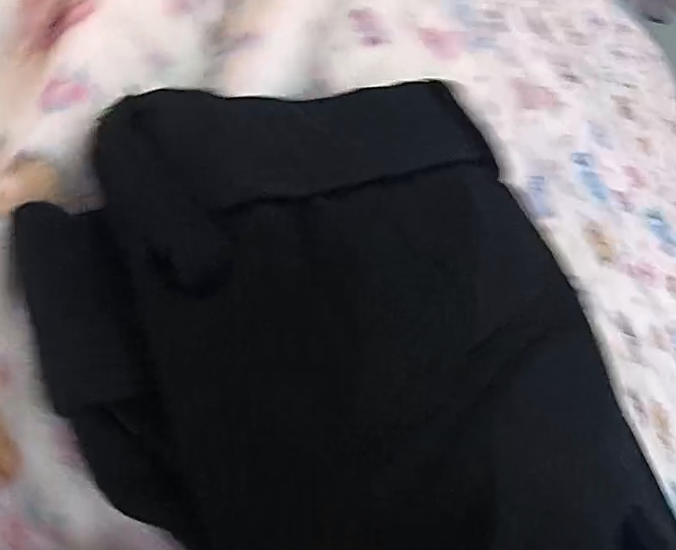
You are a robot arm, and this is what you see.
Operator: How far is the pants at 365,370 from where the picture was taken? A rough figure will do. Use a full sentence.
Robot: Looking through the camera, the pants at 365,370 is about 5 in away.
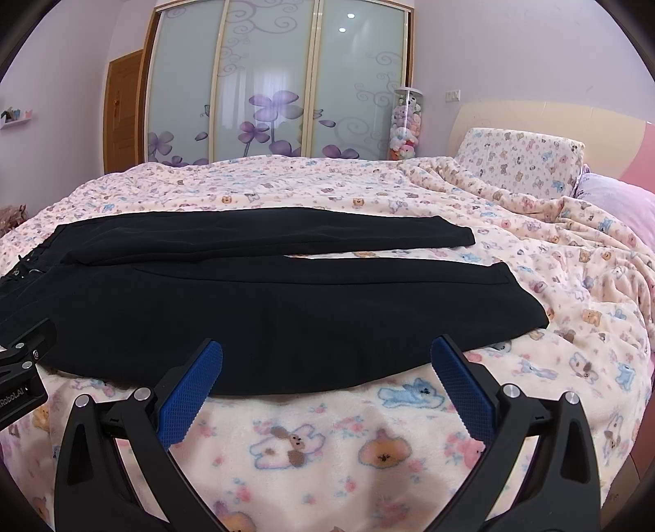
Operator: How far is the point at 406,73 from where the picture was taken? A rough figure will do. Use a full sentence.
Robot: Looking through the camera, the point at 406,73 is about 69 in away.
